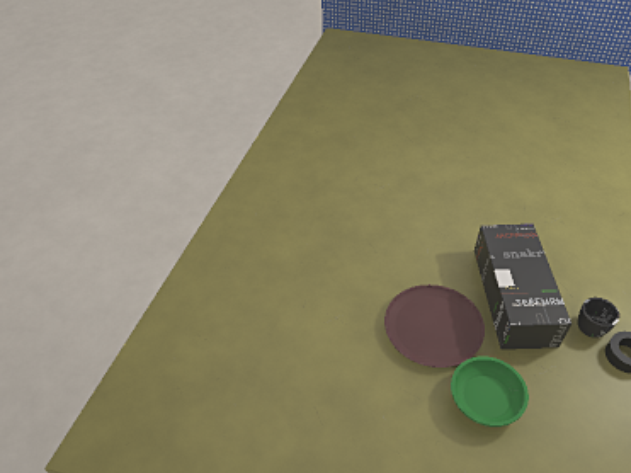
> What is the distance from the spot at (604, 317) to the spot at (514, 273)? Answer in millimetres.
140 mm.
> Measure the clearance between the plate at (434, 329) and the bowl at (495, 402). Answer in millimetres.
8 mm.
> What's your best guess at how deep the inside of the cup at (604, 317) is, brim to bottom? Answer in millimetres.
28 mm.
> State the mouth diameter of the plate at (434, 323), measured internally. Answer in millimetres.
131 mm.
